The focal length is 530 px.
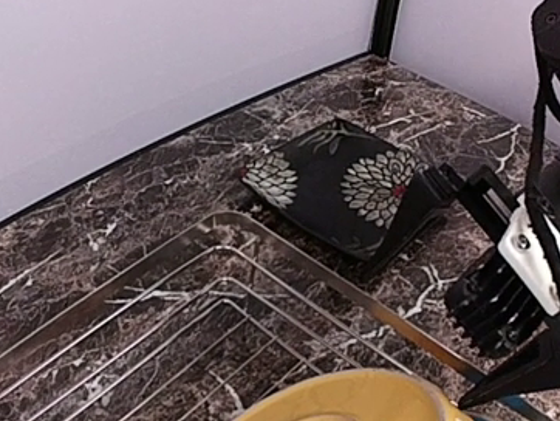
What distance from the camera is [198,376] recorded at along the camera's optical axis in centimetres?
41.5

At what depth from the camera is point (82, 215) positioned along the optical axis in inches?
21.67

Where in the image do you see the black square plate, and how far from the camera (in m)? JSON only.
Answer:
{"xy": [344, 188], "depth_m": 0.596}

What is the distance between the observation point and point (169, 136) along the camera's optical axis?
70.1 centimetres

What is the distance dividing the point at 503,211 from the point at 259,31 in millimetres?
566

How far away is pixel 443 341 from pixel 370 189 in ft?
0.674

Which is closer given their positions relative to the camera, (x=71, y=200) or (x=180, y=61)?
(x=71, y=200)

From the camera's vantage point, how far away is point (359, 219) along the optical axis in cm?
55.7

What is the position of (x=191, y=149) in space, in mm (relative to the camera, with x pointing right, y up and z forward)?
(-111, 76, 654)

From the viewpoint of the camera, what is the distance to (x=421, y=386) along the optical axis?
29.3 cm

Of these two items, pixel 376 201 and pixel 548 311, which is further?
pixel 376 201

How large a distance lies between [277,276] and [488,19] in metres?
0.602

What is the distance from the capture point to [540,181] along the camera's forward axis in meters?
0.250

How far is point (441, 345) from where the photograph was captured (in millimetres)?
450

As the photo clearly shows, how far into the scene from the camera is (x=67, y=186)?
1.997ft

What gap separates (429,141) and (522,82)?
0.852 feet

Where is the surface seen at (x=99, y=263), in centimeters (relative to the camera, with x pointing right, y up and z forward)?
(-17.8, -5.1, 50.1)

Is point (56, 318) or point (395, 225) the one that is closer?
point (395, 225)
